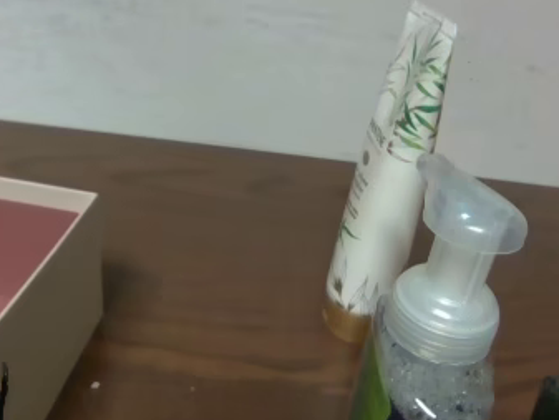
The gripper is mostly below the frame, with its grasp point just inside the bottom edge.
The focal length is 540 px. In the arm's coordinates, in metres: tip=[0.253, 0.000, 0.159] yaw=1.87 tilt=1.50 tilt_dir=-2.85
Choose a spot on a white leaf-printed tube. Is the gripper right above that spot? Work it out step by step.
White leaf-printed tube: pixel (380, 214)
Going straight down, the gripper lands: below the image
Gap right in the image ~ 0.071 m
Gap up in the image ~ 0.205 m
Image right, in the arm's axes = (cos(yaw), sin(yaw)) = (cos(1.87), sin(1.87)) = (-0.295, 0.956)
Image up, in the arm's axes = (-sin(yaw), cos(yaw)) = (-0.956, -0.295)
Move = gap right * image right + gap up * image up = 0.071 * (-0.295, 0.956) + 0.205 * (-0.956, -0.295) = (-0.217, 0.007) m
Goal = tip + move = (0.253, 0.000) + (-0.217, 0.007) = (0.036, 0.007) m
Distance to move = sqrt((-0.217)**2 + 0.007**2) = 0.217 m
Lined up (within 0.02 m)? 0.217 >= 0.02, so no
